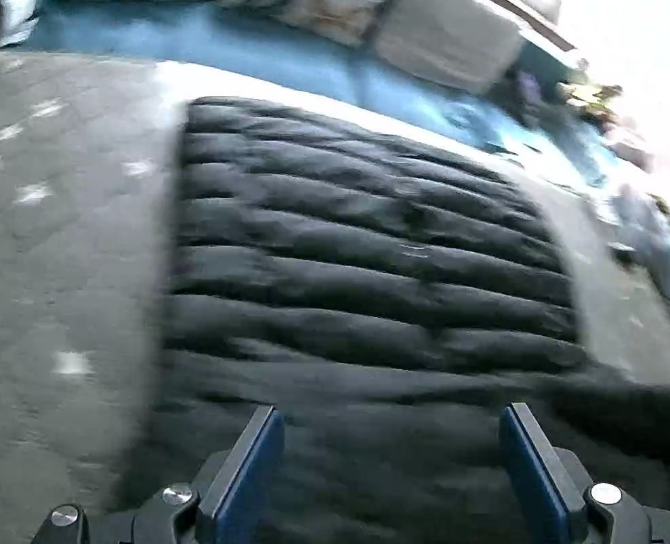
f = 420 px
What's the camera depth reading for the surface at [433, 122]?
Approx. 4.1 ft.

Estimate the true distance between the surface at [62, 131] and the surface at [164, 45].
Approx. 2.7 ft.

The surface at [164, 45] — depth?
Approx. 3.1 ft.

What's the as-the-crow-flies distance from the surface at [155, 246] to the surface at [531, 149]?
Approx. 5.0 ft.

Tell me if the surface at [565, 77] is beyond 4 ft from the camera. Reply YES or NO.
YES.

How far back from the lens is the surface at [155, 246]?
Approx. 0.9 ft.

